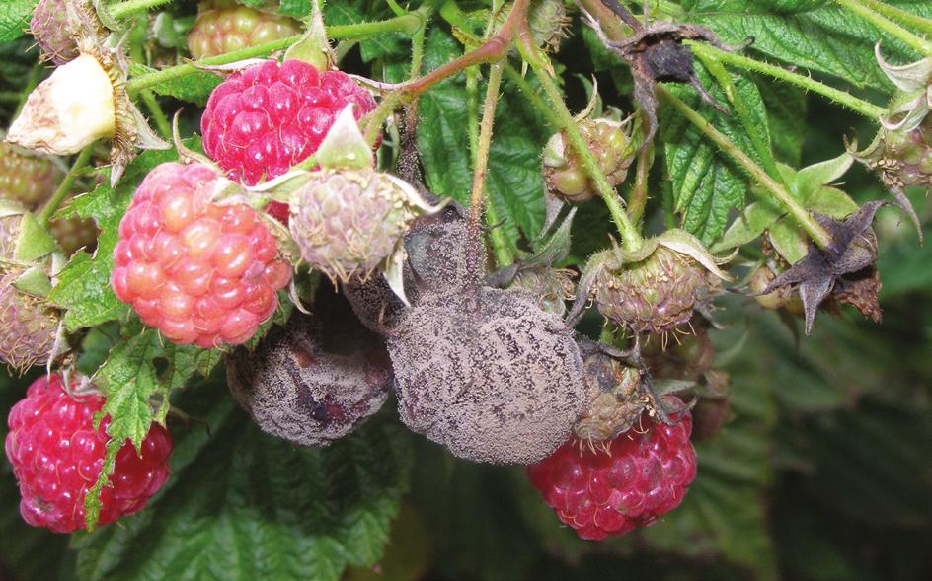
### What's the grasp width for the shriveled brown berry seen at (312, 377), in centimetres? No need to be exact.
2 cm

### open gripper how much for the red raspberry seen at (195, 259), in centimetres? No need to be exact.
2 cm

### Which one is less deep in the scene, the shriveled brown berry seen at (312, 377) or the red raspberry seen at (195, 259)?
the red raspberry

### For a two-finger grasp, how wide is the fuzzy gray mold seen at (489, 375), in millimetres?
22 mm

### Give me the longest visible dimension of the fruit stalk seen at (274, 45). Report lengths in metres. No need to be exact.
0.04 m

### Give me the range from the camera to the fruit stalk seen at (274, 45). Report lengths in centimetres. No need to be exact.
17 cm

